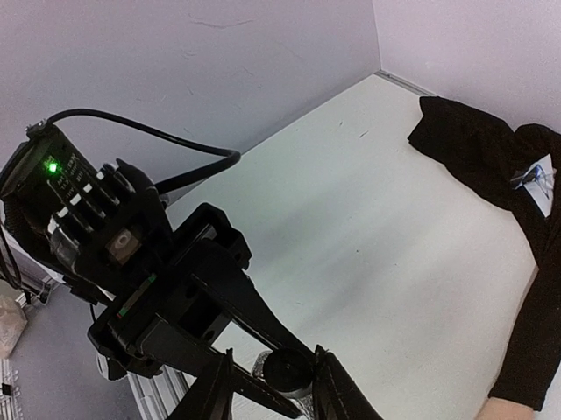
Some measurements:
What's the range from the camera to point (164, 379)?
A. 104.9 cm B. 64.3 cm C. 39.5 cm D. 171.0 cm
C.
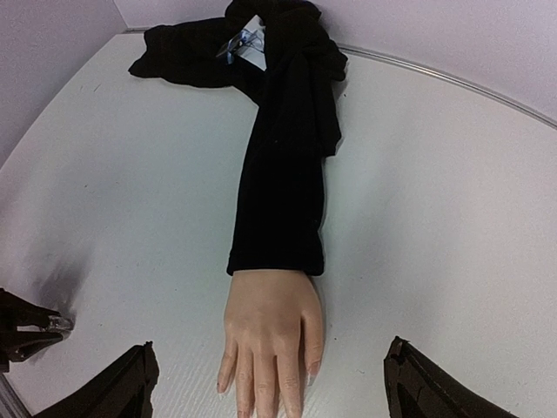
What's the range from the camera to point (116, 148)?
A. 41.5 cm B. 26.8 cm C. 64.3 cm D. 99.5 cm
A.
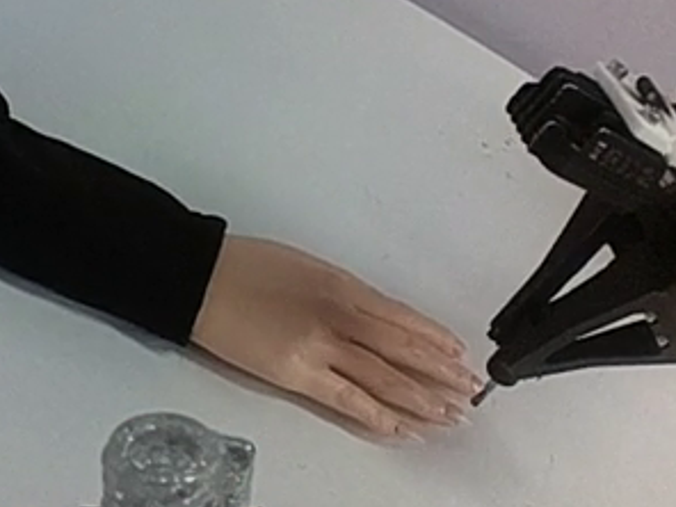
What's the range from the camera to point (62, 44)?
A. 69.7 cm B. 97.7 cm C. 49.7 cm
C.
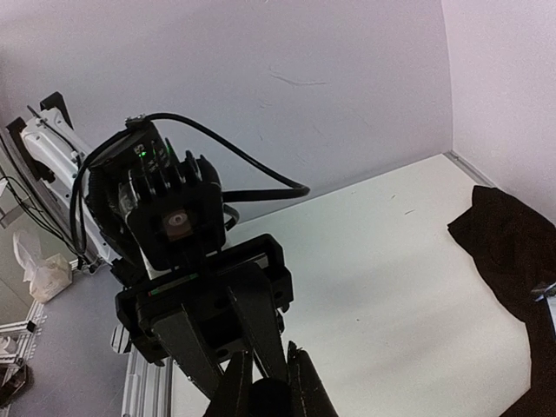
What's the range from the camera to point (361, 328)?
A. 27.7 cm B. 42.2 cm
B.
